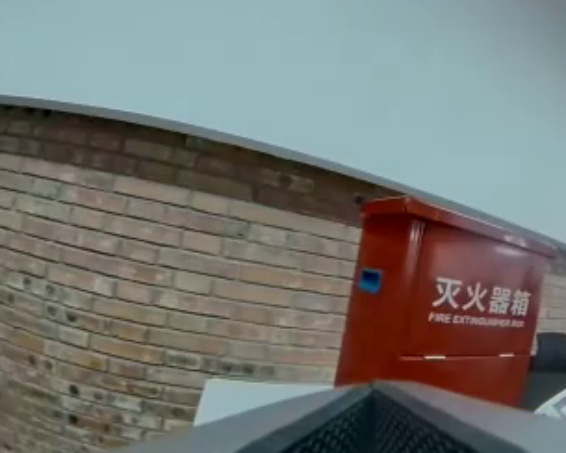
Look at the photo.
Query: Can you tell how far the spot at pixel (x=416, y=323) is from the camera? In millimetres, please. A rough figure will do.
Result: 341
Query: which of the spot at pixel (x=190, y=312) and the spot at pixel (x=416, y=349) does the camera see from farther away
Result: spot at pixel (x=190, y=312)
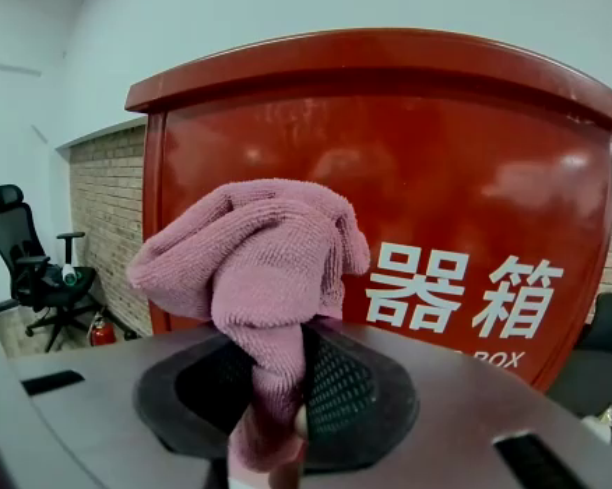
Query: Can you tell how far the spot at pixel (x=263, y=229) is from the camera? In millimetres, please. A rough figure will do.
Result: 77
Query: which of the spot at pixel (x=179, y=250) and the spot at pixel (x=119, y=109) does the camera see from farther away
Result: spot at pixel (x=119, y=109)
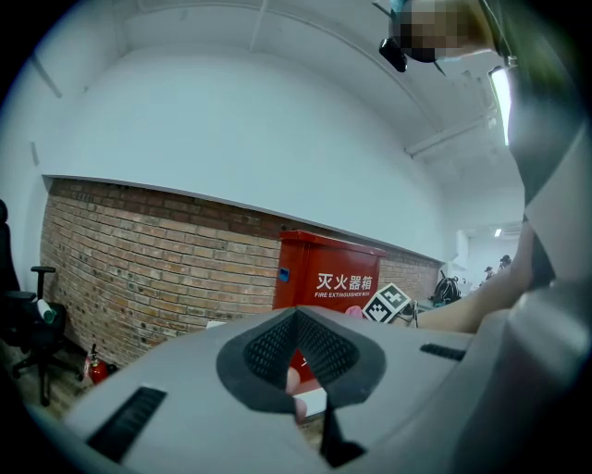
Query: Can you tell how far the spot at pixel (x=219, y=214) is from the camera? In millimetres, please. A rough figure will do.
Result: 742
Query: which of the spot at pixel (x=338, y=233) and the spot at pixel (x=267, y=144) does the camera see from farther away
Result: spot at pixel (x=338, y=233)
